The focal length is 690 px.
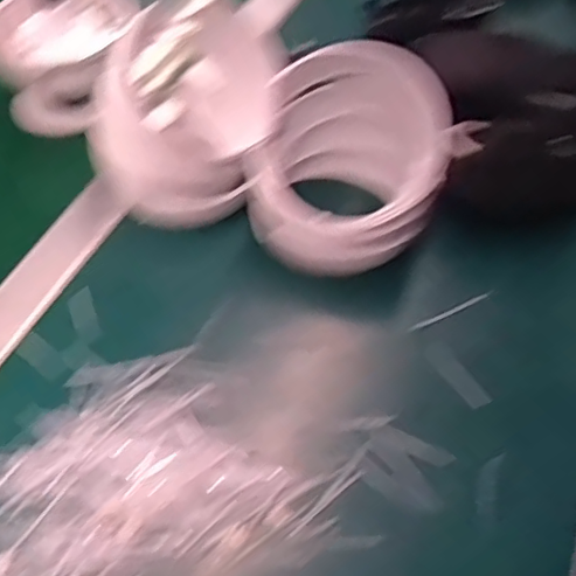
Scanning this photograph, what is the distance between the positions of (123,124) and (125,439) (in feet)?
0.718

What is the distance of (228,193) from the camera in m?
0.483

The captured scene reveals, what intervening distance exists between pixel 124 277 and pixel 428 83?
0.800 ft

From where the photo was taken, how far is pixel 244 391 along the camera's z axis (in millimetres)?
430

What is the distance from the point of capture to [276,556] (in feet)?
1.188

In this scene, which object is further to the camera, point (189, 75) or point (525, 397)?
point (189, 75)

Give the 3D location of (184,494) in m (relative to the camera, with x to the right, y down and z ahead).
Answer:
(-0.059, 0.116, 0.374)

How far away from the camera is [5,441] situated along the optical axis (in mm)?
387

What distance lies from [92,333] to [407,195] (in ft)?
0.721

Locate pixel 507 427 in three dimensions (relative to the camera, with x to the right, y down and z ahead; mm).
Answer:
(126, 84, 436)

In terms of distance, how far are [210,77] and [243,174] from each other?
0.110m

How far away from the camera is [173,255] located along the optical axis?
0.518 meters

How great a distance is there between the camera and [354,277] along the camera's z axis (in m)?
0.512

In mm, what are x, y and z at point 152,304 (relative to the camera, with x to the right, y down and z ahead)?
(-103, 13, 508)

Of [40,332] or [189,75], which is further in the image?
[189,75]

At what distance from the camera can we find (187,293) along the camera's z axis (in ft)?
1.667

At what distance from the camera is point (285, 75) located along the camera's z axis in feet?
1.612

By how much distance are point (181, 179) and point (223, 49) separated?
111mm

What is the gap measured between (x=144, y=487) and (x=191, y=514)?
3.0 cm

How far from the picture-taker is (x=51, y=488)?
0.368 m
